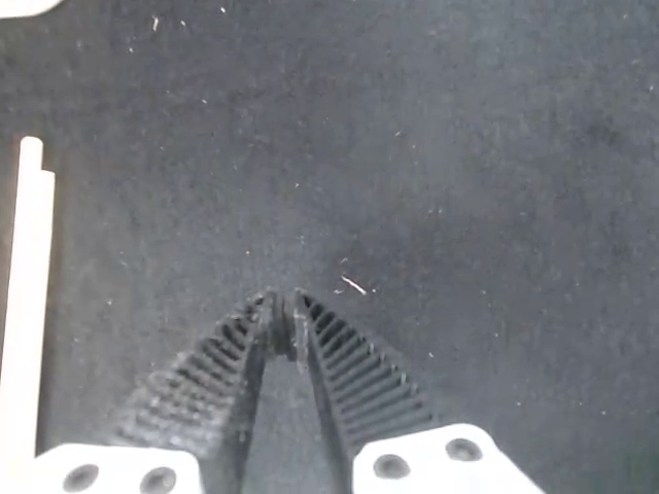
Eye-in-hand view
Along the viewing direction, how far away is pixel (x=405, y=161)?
149 mm

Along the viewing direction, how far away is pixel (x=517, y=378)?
147 mm

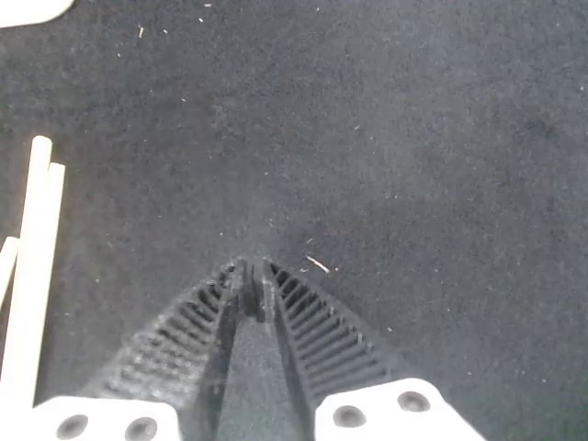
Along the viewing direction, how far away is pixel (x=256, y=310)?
136 mm

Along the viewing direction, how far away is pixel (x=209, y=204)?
149 mm

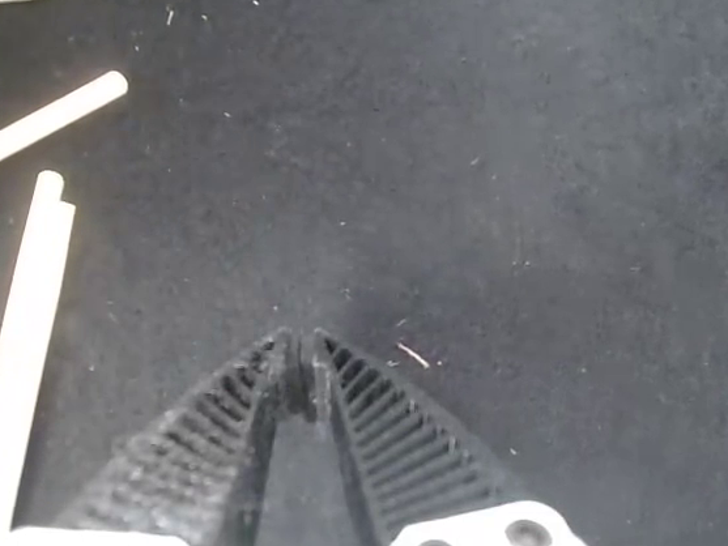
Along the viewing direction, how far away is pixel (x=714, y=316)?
145 mm

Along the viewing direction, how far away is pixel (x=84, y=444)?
143 mm

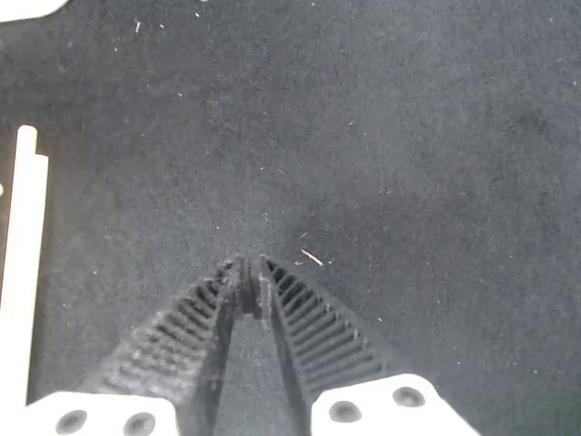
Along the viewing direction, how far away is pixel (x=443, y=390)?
145 mm

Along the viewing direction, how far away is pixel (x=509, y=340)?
145 mm

